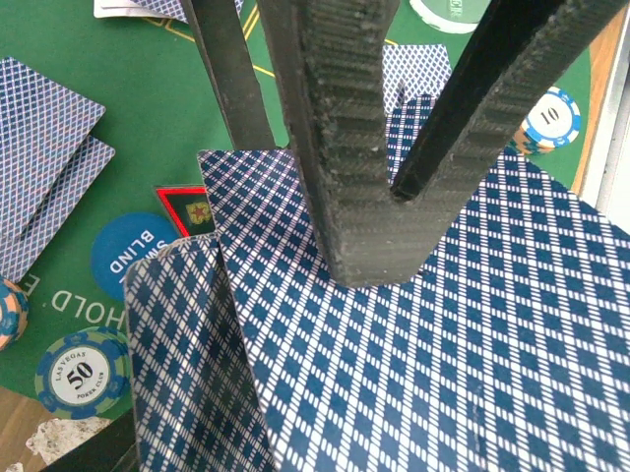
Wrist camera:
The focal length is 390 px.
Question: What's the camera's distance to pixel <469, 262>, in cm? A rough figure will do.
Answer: 7 cm

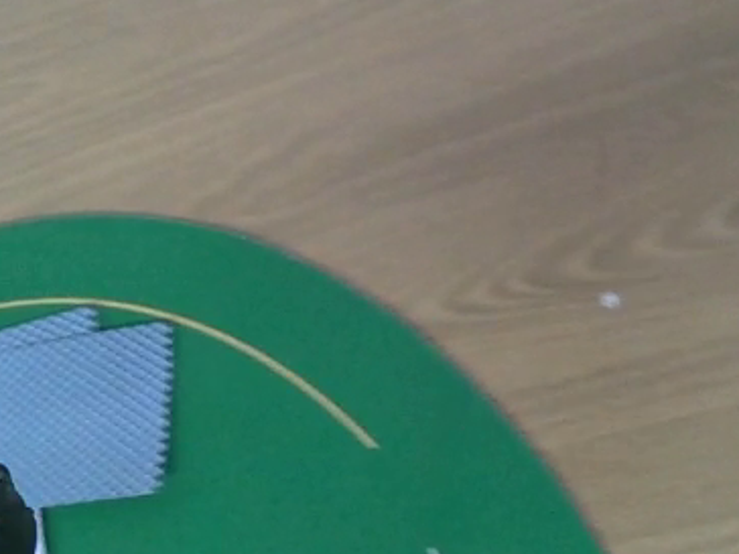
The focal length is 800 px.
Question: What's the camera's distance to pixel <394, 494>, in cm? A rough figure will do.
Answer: 25 cm

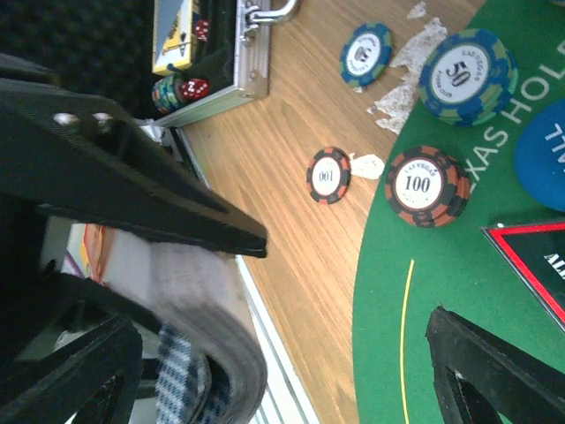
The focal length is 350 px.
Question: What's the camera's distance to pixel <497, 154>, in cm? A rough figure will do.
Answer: 16 cm

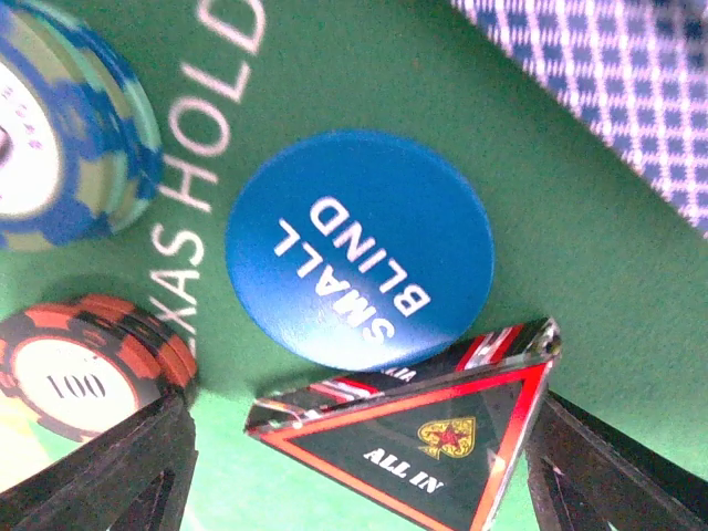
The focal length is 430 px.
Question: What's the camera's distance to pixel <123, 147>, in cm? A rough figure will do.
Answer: 7 cm

